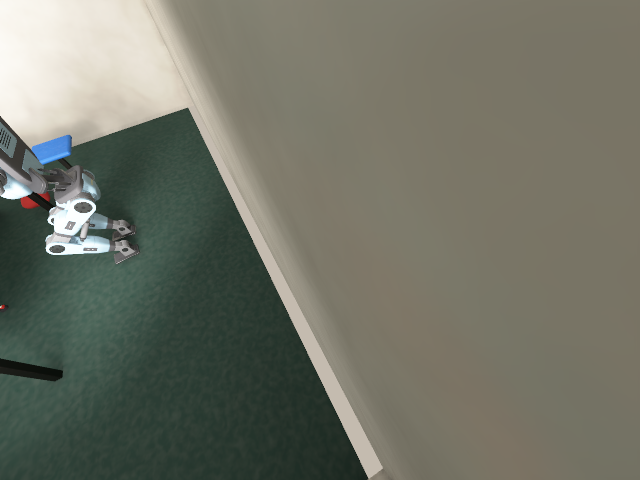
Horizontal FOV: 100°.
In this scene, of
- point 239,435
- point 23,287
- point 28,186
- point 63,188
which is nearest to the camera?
point 239,435

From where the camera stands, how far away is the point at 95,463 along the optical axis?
1.687 m

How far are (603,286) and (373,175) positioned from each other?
0.093m

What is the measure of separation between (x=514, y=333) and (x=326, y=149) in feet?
0.451

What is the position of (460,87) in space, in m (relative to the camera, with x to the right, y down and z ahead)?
(0.038, -0.041, 0.072)

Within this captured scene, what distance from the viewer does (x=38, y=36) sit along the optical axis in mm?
2962

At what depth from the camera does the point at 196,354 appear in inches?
79.27

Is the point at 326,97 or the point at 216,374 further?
the point at 216,374

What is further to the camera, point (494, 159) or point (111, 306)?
point (111, 306)

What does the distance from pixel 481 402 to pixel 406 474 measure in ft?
2.140

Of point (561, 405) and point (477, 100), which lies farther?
point (561, 405)

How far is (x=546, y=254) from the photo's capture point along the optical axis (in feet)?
0.232

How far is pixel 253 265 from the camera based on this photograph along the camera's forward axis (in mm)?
2415

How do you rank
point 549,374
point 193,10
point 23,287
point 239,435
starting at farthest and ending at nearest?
point 23,287
point 239,435
point 193,10
point 549,374

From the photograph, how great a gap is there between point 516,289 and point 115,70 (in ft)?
15.920

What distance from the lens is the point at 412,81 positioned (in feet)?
0.280

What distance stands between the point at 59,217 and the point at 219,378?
1.716m

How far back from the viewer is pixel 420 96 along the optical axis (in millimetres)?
85

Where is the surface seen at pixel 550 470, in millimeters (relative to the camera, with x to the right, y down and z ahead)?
(96, 96, 112)

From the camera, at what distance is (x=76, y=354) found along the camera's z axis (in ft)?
6.874

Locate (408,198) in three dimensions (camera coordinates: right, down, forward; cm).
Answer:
(3.8, -1.8, 11.6)

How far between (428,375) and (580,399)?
12.0 cm

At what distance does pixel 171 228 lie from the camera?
9.044 feet
